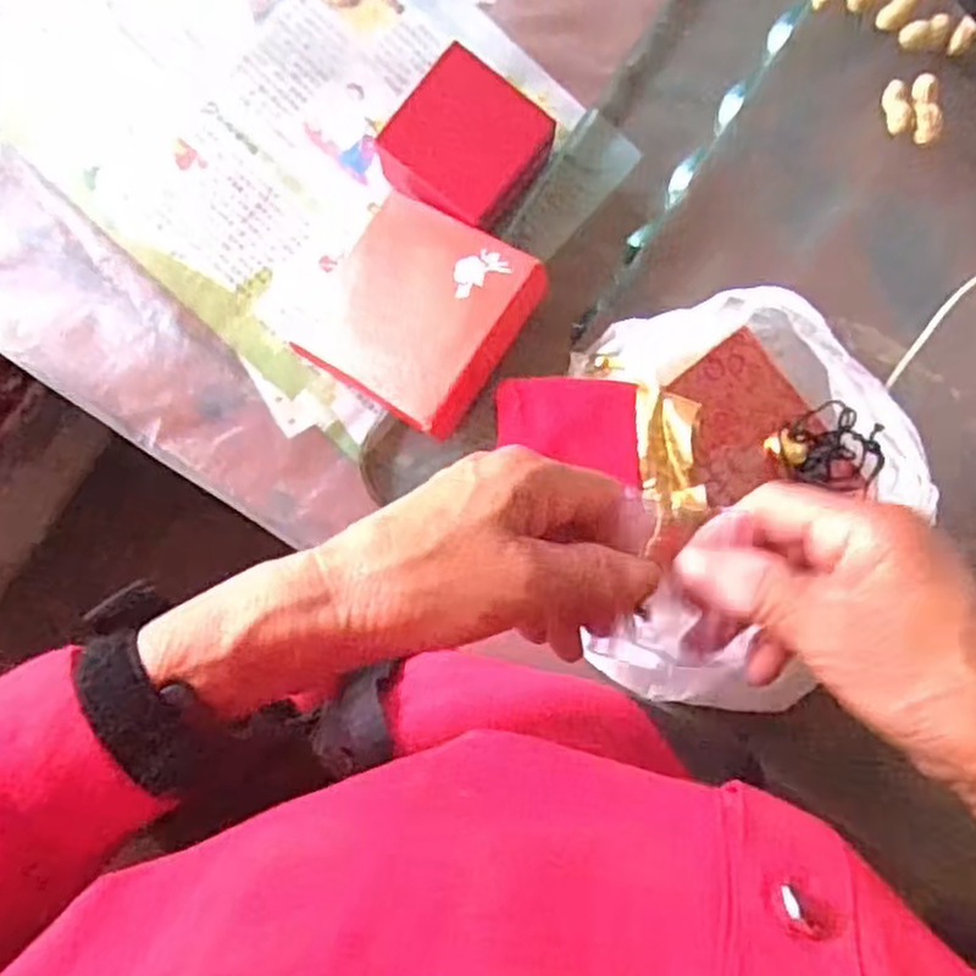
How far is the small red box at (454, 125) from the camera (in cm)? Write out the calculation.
Endpoints: (494, 70), (398, 192)
Actual size ≈ 7.3 cm
Size in the image = sqrt((494 - 398)^2 + (192 - 70)^2) = 155 px
Focal length ≈ 850 px
Depth = focal length * actual size / size in the image = 850 * 7.3 / 155 = 40.0 cm
